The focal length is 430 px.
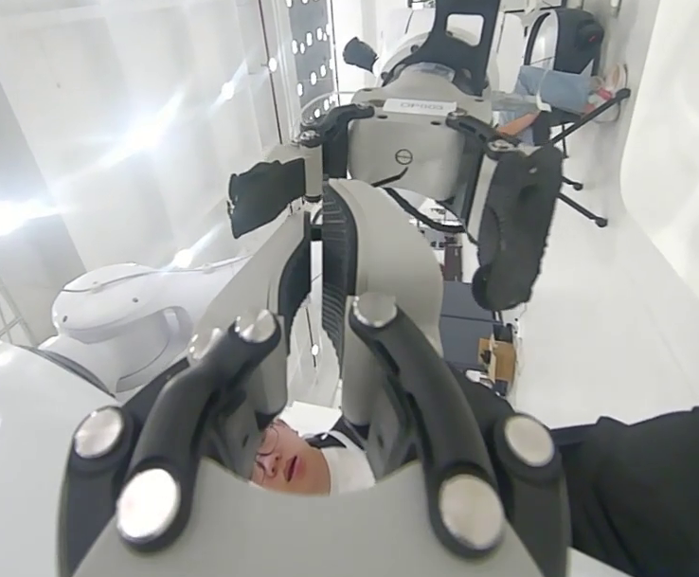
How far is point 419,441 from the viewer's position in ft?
0.245

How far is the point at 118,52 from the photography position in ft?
12.288

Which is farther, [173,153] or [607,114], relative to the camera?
[173,153]

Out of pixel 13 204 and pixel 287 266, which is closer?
pixel 287 266

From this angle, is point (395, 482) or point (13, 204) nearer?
point (395, 482)

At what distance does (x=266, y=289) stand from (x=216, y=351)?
1.9cm

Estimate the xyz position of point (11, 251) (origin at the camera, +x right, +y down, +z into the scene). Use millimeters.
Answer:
(-3102, -346, 3601)

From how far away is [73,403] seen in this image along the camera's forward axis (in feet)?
1.130

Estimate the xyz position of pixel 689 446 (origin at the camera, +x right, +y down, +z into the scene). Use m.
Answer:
(0.465, 0.205, 0.684)

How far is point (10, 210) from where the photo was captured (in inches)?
135.56

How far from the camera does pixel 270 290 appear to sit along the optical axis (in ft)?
0.315

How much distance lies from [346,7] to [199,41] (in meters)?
2.196

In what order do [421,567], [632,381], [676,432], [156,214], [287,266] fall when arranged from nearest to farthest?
[421,567], [287,266], [676,432], [632,381], [156,214]

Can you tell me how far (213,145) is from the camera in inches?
202.60

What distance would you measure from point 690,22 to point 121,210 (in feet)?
15.380

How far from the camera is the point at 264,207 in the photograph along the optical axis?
0.173 meters

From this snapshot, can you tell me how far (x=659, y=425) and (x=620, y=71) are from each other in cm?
208.3

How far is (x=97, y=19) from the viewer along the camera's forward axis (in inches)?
137.47

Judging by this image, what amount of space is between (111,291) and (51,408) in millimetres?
163

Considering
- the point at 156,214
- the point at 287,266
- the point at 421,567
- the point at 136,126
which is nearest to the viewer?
the point at 421,567

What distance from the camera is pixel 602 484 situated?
758 millimetres

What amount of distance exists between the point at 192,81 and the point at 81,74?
1443 millimetres

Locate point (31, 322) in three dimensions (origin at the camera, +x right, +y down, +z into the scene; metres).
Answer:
(-3.036, 0.302, 3.884)
